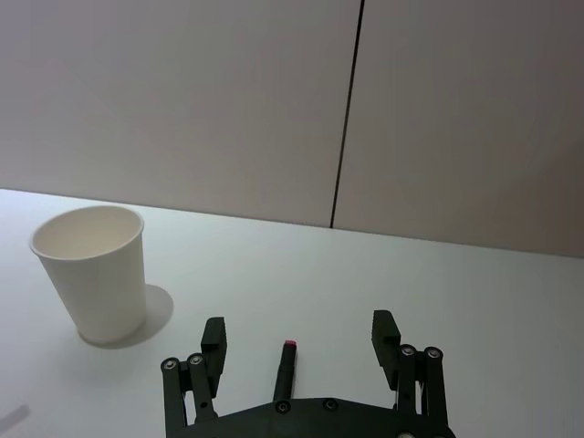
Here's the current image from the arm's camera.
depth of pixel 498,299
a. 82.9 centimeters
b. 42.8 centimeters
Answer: b
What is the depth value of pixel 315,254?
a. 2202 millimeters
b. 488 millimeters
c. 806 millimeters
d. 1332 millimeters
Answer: b
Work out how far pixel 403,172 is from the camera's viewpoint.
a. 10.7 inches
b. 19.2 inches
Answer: b
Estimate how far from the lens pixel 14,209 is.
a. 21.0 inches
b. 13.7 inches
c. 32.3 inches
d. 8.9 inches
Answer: a
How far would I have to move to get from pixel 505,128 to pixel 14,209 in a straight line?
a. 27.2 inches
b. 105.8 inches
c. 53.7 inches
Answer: a
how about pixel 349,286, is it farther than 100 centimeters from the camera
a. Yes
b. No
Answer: b
